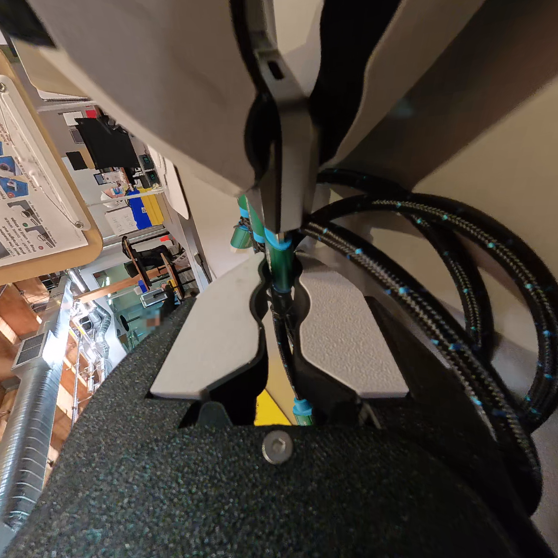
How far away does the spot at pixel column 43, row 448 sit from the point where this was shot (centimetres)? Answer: Approximately 275.2 cm.
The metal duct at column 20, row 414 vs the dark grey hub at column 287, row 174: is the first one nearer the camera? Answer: nope
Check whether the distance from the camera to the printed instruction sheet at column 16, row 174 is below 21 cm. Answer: nope
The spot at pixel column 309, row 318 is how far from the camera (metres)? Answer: Maybe 0.086 m.
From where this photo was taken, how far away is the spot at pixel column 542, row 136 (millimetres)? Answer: Roughly 60 mm from the viewpoint.
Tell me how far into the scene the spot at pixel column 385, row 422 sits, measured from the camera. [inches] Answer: The camera is 2.3 in from the spot at pixel column 385, row 422.
